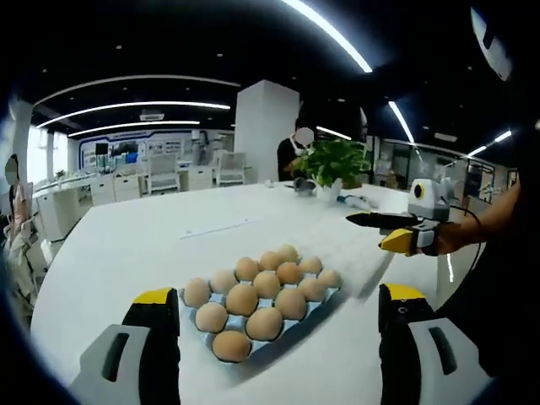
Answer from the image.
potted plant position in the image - (333, 162)
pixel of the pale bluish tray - (326, 306)
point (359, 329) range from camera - 7.8 inches
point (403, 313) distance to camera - 2.5 inches
